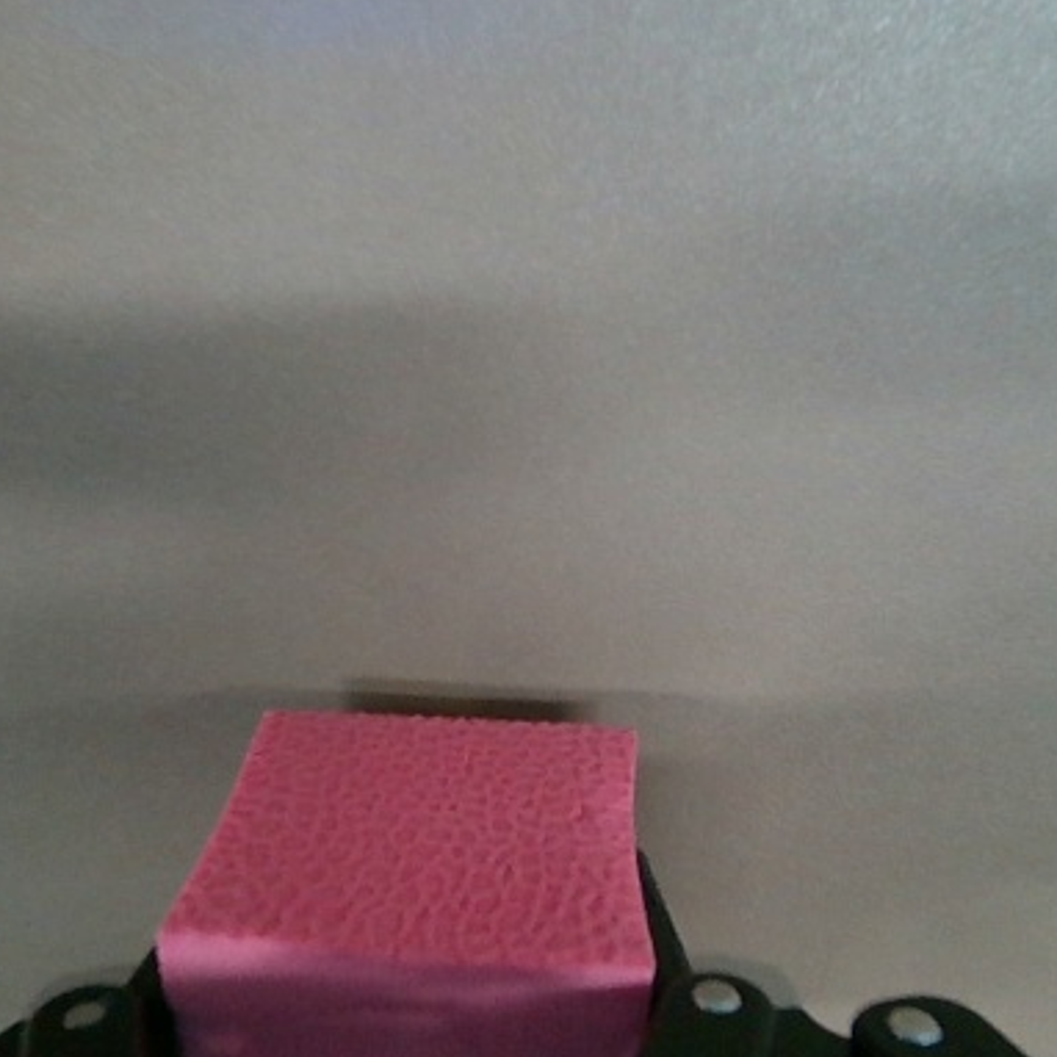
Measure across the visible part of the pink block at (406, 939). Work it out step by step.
True size ~ 5.6 cm
Endpoints: (159, 939), (648, 939)
Size in the image = 648 - 159 = 489 px
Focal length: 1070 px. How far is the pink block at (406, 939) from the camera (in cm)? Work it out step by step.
Distance = focal length * true size / size in the image = 1070 * 5.6 / 489 = 12.3 cm
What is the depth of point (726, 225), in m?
0.163
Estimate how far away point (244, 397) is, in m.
0.177
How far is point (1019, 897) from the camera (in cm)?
19.2
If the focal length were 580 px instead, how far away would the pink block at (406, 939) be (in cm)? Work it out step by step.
Distance = focal length * true size / size in the image = 580 * 5.6 / 489 = 6.6 cm
